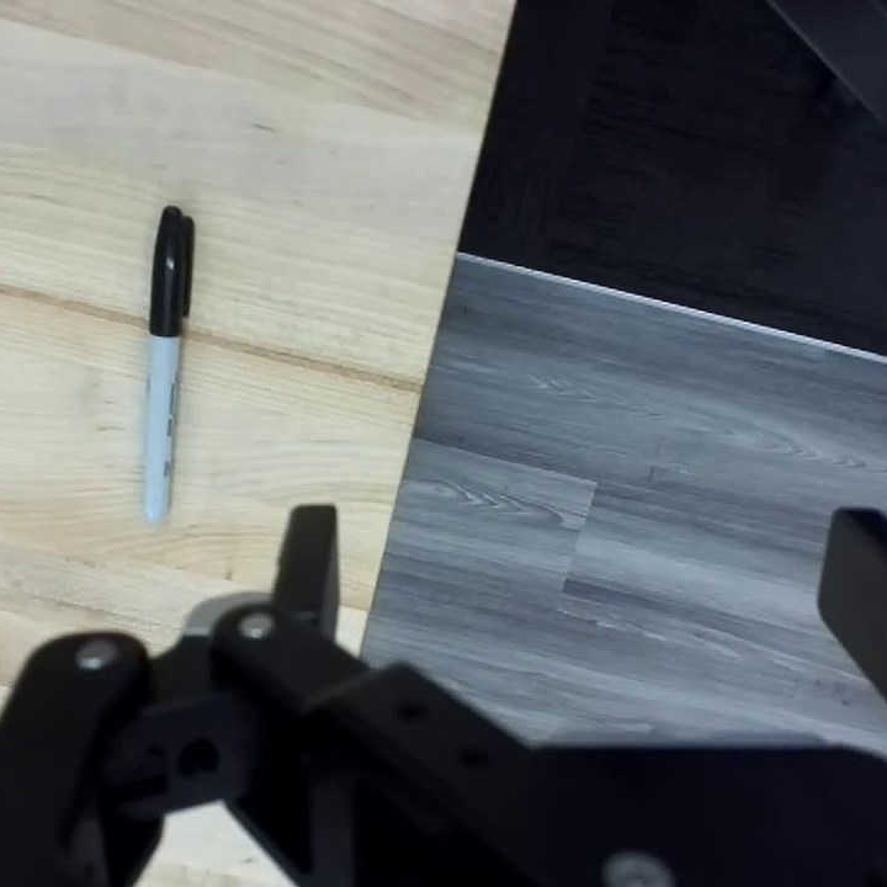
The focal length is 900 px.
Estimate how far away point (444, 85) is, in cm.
33.6
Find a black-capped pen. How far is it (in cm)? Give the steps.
Pixel: (162, 370)
Endpoints: (156, 524), (176, 207)
Size in the image = √((176 − 156)² + (524 − 207)²) = 318 px
True size ≈ 13.8 cm
Distance = focal length × true size ÷ size in the image = 900 × 13.8 ÷ 318 = 39.1 cm
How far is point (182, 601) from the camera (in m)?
0.417
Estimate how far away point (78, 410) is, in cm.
38.7
